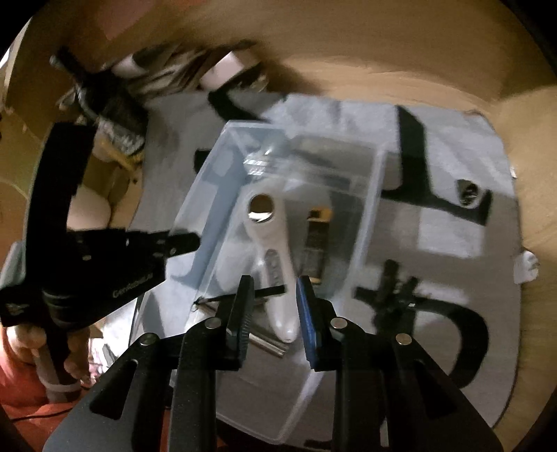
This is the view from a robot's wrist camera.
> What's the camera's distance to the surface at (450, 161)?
Approximately 202 millimeters.
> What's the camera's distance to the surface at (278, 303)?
Approximately 185 millimeters.
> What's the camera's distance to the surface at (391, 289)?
Approximately 183 millimeters.
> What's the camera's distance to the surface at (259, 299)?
Approximately 191 millimeters.
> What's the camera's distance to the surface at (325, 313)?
Approximately 89 millimeters.
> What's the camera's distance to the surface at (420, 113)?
Approximately 233 millimeters.
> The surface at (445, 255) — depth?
Approximately 177 millimeters.
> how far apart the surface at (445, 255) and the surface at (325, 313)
Approximately 184 millimeters.
